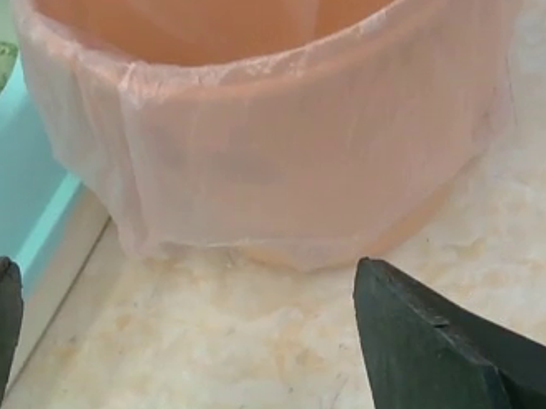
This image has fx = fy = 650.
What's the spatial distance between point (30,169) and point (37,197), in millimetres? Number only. 20
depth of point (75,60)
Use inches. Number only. 10.4
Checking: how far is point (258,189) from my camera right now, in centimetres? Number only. 30.0
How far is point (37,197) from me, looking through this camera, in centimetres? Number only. 40.5
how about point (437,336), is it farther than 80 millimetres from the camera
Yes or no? yes
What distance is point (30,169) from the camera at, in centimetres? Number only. 39.7
